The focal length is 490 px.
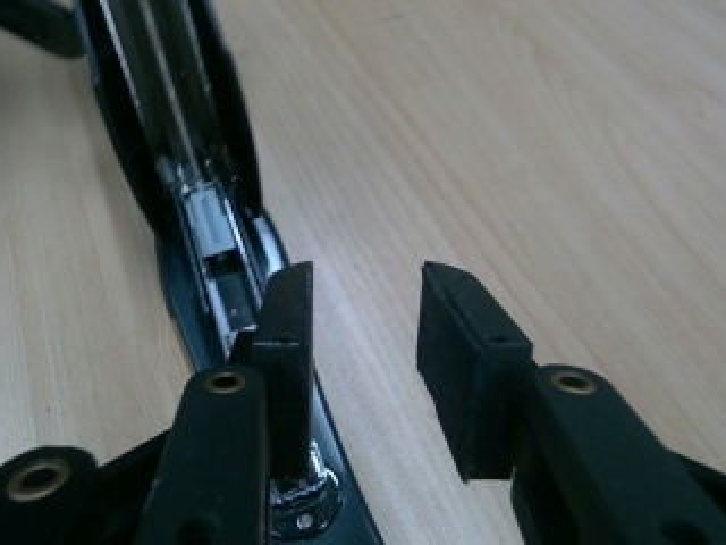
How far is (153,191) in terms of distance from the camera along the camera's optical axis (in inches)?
7.05

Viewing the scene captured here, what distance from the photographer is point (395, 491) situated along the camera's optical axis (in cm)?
17.5

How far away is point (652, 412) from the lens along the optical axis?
0.197 m

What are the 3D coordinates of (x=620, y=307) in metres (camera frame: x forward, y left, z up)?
(0.220, -0.110, -0.015)

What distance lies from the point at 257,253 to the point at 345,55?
164mm

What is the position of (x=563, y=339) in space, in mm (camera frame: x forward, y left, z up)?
(210, -82, -28)

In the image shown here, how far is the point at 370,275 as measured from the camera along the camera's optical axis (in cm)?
22.0

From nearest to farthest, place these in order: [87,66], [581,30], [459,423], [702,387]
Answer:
[459,423], [702,387], [87,66], [581,30]

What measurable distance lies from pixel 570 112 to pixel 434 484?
8.40 inches

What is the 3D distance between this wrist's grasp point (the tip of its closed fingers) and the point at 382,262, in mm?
112

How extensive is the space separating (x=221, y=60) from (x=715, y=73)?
296 millimetres

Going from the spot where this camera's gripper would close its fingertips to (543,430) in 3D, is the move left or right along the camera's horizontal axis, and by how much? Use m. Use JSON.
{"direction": "right", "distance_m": 0.022}

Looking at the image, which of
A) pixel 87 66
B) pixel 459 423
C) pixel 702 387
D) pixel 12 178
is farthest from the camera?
pixel 87 66

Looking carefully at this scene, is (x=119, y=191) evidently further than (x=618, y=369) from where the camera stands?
Yes

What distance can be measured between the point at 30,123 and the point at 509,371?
0.285 meters

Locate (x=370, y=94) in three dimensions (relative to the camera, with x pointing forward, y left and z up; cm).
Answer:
(27.9, -0.4, 10.0)

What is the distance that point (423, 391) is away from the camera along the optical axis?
0.195 metres

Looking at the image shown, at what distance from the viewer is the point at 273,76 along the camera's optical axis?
0.282m

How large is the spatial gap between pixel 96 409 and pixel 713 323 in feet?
0.834

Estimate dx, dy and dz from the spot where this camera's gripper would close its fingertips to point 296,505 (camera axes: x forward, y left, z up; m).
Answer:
(0.040, 0.021, -0.067)

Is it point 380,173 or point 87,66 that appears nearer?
point 380,173

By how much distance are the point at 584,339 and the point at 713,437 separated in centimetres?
5.5

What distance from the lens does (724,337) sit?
0.216 meters

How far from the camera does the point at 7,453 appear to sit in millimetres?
170

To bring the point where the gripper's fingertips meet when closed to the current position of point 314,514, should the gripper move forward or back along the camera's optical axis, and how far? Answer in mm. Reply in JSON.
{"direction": "forward", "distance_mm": 41}

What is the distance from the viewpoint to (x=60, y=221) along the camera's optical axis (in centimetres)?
22.2

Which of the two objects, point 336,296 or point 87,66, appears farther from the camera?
point 87,66
